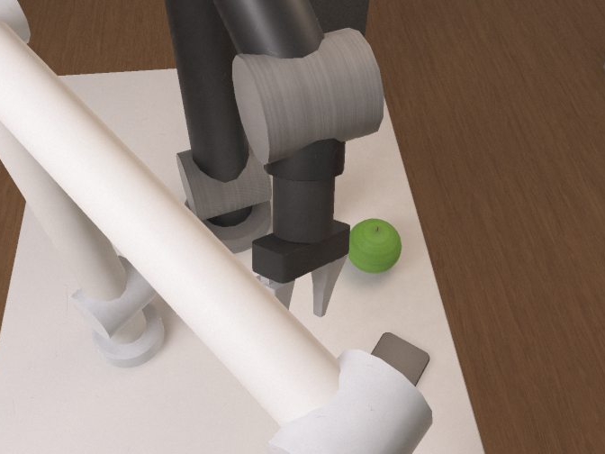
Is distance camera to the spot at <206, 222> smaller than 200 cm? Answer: yes
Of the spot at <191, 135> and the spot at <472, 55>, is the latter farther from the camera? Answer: yes
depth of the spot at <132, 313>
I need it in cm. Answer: 73.0 cm
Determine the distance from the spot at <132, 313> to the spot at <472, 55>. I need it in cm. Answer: 226.1 cm
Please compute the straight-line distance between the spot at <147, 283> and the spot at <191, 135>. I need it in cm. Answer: 19.6 cm
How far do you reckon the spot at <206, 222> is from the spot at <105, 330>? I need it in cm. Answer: 25.6 cm
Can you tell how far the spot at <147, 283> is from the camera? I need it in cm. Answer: 73.3 cm
